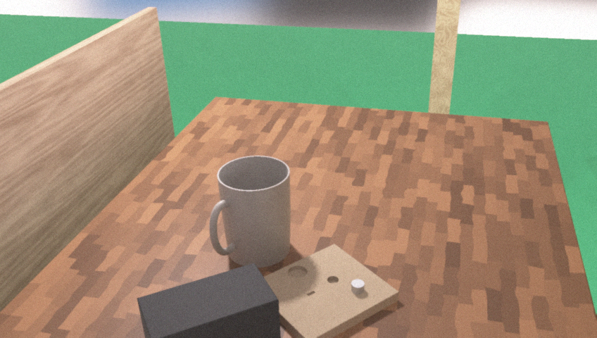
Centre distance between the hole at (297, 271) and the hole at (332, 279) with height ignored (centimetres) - 4.8 centimeters
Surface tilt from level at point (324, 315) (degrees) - 0 degrees
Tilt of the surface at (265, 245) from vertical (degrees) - 3 degrees
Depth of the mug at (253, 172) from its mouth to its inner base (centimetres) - 12.0 centimeters
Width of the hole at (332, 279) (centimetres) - 1.5 centimeters
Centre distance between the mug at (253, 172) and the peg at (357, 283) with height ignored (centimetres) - 17.1 centimeters
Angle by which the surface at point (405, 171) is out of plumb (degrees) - 90 degrees
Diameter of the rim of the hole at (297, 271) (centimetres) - 2.6 centimeters
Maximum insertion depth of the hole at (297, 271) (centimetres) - 0.6 centimeters
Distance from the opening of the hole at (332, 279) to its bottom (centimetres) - 0.7 centimeters
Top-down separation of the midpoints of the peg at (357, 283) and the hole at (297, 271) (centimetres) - 8.4 centimeters
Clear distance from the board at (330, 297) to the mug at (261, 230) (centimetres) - 2.7 centimeters
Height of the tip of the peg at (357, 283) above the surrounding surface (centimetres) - 1.1 centimeters
